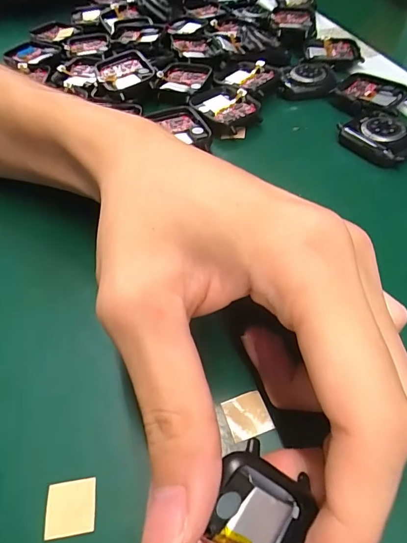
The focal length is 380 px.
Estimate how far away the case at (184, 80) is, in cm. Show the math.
Edge pixels: (156, 73), (209, 78)
Real size ≈ 3.9 cm
Apparent size = √((209 - 156)² + (78 - 73)²) = 53 px
Depth = focal length · real size / apparent size = 380 · 3.9 / 53 = 28.0 cm
